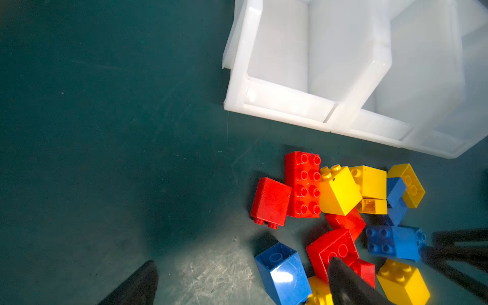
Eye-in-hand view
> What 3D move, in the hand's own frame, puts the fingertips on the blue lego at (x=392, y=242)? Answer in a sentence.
The hand-frame displacement from the fingertips to the blue lego at (x=392, y=242) is 17.2cm to the right, 7.1cm down and 7.1cm forward.
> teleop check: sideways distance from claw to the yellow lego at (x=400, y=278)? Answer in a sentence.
Relative to the jaws, the side-to-side position of the yellow lego at (x=400, y=278) is 19.3cm to the right.
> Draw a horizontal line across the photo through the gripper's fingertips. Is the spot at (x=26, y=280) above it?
No.
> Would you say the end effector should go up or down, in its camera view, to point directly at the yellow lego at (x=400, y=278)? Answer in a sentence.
For pointing at the yellow lego at (x=400, y=278), the required shift in the wrist image is down.
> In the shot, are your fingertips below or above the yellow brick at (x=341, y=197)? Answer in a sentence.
The fingertips appear below the yellow brick at (x=341, y=197) in the shot.
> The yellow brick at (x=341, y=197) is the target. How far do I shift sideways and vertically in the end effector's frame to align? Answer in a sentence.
To center the yellow brick at (x=341, y=197) on the tool axis, the gripper moves 10.6cm to the right and 2.1cm down.
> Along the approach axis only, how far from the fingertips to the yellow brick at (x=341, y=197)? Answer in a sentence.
The forward distance from the fingertips along the gripper's axis to the yellow brick at (x=341, y=197) is 8.0cm.
